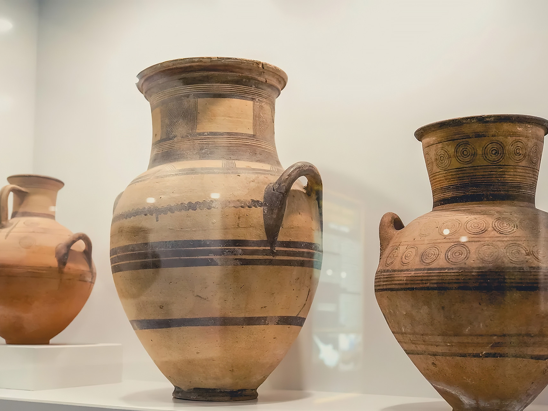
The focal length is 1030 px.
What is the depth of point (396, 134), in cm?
201.5
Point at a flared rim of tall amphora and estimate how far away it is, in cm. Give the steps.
Pixel: (211, 70)
Endpoints: (138, 74), (284, 71)
Apparent size = sqrt((284 - 138)^2 + (74 - 71)^2) = 146 px
True size ≈ 26.6 cm
Distance from the camera = focal length * true size / apparent size = 1030 * 26.6 / 146 = 187.7 cm
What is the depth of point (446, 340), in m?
1.609
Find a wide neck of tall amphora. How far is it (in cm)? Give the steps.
Pixel: (212, 110)
Endpoints: (151, 107), (273, 112)
Apparent size = sqrt((273 - 151)^2 + (112 - 107)^2) = 122 px
True size ≈ 22.5 cm
Distance from the camera = focal length * true size / apparent size = 1030 * 22.5 / 122 = 190.0 cm
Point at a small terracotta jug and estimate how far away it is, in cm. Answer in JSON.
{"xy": [487, 268], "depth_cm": 157.3}
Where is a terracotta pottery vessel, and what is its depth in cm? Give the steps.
Pixel: (217, 231)
Endpoints: (211, 57), (219, 400)
Apparent size = sqrt((219 - 211)^2 + (400 - 57)^2) = 343 px
True size ≈ 60.5 cm
Distance from the camera = focal length * true size / apparent size = 1030 * 60.5 / 343 = 181.7 cm
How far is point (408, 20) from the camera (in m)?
2.024
